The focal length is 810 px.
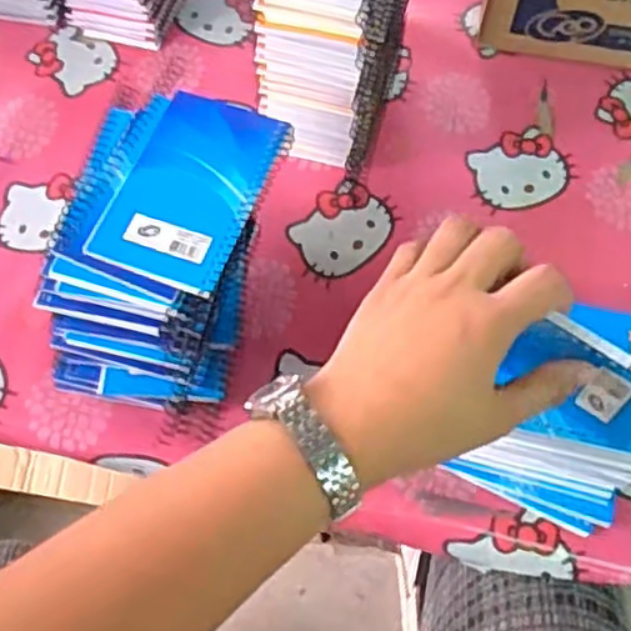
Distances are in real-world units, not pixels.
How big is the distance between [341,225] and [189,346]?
0.633ft

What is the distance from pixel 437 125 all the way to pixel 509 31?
0.108m

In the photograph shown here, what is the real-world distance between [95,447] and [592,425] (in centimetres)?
33.3

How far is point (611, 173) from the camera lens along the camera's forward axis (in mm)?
669

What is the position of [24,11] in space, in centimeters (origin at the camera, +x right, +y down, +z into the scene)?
(-27.5, -28.7, 73.8)

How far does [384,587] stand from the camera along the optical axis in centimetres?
118.2

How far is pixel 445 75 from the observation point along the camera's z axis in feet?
2.339

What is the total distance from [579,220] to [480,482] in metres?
0.231

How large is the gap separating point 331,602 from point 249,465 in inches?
35.73

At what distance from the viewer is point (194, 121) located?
515mm

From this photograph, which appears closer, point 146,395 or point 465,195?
point 146,395

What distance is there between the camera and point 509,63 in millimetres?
715

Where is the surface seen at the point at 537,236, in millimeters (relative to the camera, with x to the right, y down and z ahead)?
(176, -64, 644)

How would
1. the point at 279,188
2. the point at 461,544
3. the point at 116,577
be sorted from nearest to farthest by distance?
the point at 116,577
the point at 461,544
the point at 279,188

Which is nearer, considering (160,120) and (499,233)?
(499,233)

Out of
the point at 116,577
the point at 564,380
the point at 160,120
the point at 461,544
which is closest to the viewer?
the point at 116,577

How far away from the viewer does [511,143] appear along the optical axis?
0.682 m

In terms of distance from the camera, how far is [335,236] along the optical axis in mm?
647

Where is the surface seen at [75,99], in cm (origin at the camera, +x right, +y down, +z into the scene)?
(-21.3, -19.2, 70.2)

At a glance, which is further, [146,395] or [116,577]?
[146,395]

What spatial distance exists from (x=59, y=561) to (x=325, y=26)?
0.388 metres

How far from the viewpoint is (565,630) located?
1.809ft

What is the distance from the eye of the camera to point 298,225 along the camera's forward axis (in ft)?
2.131
